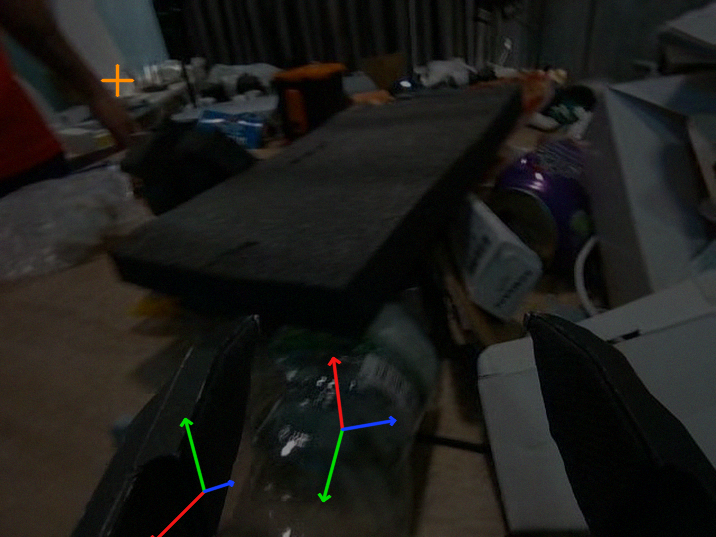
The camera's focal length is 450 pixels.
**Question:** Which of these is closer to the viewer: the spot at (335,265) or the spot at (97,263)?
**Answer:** the spot at (335,265)

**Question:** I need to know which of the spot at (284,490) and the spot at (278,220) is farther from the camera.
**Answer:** the spot at (278,220)

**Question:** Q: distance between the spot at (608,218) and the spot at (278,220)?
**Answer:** 15.8 cm

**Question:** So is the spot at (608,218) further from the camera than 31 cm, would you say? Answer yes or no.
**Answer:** no

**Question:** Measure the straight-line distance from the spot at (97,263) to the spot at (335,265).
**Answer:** 28.2 cm

